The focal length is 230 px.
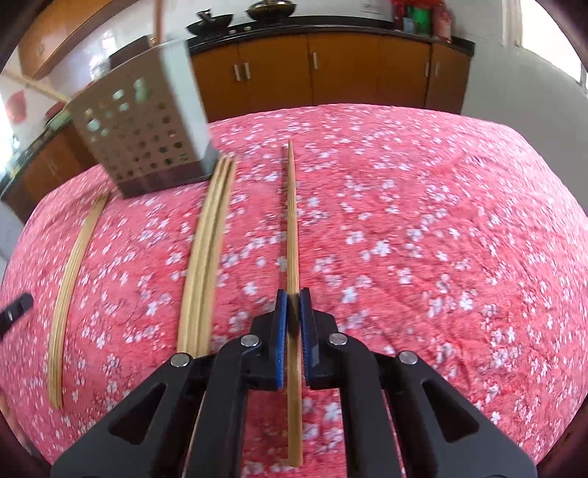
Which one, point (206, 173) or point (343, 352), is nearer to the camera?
point (343, 352)

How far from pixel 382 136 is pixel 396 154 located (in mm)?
41

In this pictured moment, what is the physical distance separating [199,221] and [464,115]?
6.081ft

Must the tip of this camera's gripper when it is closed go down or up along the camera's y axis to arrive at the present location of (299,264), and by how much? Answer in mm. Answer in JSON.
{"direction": "up", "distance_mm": 21}

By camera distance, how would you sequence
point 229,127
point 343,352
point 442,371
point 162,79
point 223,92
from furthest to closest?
point 223,92
point 229,127
point 162,79
point 442,371
point 343,352

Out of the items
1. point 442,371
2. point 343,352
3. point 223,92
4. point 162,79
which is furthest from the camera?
point 223,92

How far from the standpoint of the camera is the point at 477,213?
5.85 inches

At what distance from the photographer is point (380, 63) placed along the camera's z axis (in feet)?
3.093

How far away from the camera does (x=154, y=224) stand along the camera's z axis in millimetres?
172

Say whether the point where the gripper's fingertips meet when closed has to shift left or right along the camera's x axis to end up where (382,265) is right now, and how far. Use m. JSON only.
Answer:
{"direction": "right", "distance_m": 0.054}

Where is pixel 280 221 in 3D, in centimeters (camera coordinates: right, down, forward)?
(-0.9, -1.3, 16.2)

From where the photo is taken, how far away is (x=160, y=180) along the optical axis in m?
0.198

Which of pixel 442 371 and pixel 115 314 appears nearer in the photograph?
pixel 442 371

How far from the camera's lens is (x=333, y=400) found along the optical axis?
0.090 m

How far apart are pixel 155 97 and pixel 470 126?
0.442m

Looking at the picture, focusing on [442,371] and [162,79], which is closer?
[442,371]

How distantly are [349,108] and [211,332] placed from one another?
0.319m

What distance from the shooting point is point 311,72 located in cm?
100.4

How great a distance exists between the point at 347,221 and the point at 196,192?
5.36 inches

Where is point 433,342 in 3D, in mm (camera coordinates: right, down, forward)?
(77, 57, 98)

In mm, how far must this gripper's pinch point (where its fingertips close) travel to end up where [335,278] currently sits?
27

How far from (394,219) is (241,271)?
112 mm

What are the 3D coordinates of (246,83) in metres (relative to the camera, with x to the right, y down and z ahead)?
(-0.259, -0.861, 1.022)

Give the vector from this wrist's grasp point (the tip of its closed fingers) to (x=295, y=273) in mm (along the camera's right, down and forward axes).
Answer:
(0, -16, 4)

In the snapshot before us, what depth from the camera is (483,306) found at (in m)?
0.102

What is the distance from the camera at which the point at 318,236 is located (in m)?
0.150

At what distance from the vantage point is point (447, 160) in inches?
7.79
